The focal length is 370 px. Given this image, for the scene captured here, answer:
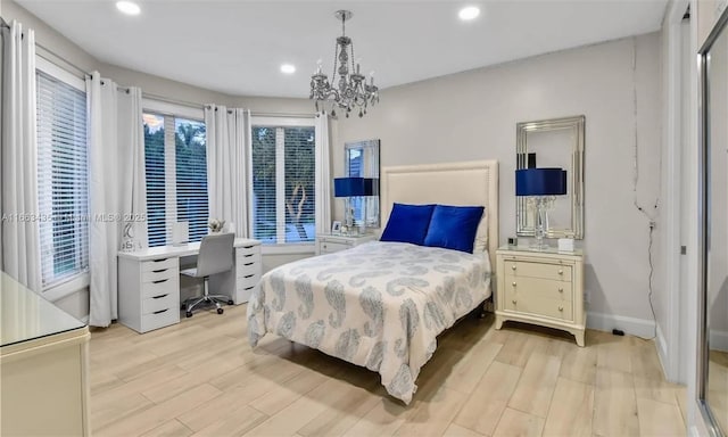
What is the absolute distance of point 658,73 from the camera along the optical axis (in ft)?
9.82

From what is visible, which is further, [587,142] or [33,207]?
[587,142]

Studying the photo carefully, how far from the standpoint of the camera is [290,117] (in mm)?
5055

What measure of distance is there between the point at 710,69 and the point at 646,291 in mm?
2280

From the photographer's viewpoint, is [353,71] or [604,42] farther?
[353,71]

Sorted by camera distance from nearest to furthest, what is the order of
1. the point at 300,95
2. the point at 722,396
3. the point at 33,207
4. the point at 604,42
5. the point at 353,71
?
the point at 722,396 → the point at 33,207 → the point at 604,42 → the point at 353,71 → the point at 300,95

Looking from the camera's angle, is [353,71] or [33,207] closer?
[33,207]

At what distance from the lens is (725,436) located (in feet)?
4.37

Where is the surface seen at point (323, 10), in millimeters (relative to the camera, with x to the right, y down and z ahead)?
(-293, -1507, 2652)

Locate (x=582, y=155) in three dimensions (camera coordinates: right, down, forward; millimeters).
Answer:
(1987, -573, 3314)

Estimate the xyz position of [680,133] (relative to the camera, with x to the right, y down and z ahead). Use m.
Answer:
(2.04, -0.54, 2.35)

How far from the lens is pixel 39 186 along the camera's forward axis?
292cm

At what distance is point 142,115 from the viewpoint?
3980 millimetres

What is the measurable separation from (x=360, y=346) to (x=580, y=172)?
2.55 metres

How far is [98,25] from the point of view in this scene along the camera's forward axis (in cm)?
288

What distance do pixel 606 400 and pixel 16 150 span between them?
13.6ft

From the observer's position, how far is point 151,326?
346 cm

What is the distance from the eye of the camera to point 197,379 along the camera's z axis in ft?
8.23

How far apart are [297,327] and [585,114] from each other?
10.2 feet

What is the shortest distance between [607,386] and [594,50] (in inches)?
109

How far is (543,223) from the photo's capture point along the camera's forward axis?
3.47 metres

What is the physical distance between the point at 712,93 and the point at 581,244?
84.2 inches

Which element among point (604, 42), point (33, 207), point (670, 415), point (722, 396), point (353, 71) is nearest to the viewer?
point (722, 396)
